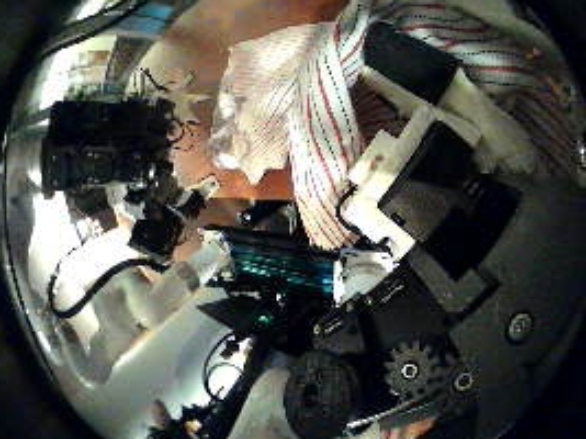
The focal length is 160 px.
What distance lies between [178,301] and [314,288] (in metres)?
0.369

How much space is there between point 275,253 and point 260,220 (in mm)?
135

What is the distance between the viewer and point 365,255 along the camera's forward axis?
0.321 metres

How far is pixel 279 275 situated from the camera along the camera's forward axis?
1.505 feet

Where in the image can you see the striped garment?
(306, 99)

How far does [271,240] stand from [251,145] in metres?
0.248

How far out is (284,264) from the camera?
0.436 meters

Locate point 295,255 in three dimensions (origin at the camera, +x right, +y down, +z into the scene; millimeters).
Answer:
(5, 91, 410)

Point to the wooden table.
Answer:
(284,12)

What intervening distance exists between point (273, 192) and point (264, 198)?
0.025 metres

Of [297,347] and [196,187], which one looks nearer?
[196,187]

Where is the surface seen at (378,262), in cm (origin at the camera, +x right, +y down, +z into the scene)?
(16.7, 8.7, 29.9)

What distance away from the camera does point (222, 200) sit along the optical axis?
1.469m

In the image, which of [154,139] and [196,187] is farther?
[196,187]

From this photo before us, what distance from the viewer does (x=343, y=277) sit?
35.8cm

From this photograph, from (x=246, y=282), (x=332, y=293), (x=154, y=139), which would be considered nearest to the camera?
(x=154, y=139)

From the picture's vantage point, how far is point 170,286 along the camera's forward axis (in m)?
0.360

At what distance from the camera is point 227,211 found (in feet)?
4.911

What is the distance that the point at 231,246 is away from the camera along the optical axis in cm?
49.8
